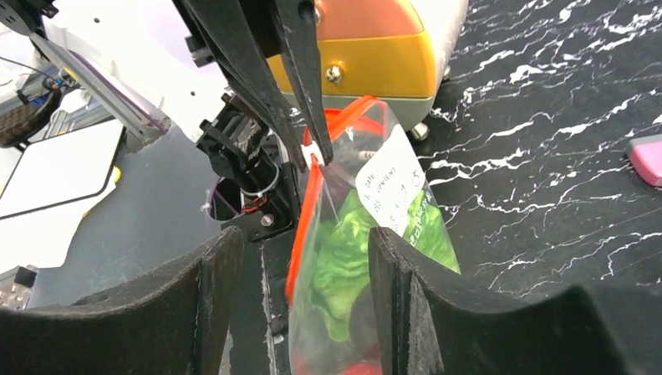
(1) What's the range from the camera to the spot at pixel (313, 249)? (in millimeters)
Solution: Approx. 185 millimeters
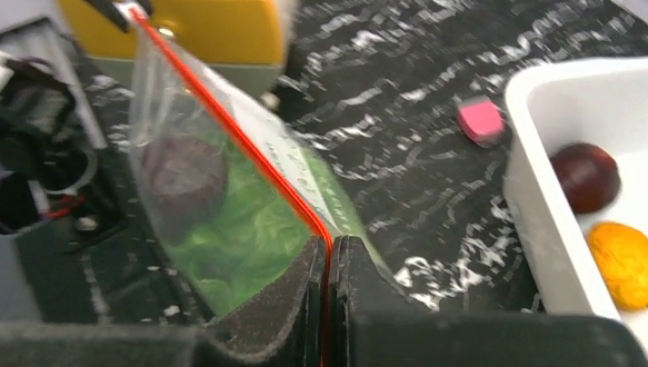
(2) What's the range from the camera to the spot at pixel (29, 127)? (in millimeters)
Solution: Approx. 454 millimeters
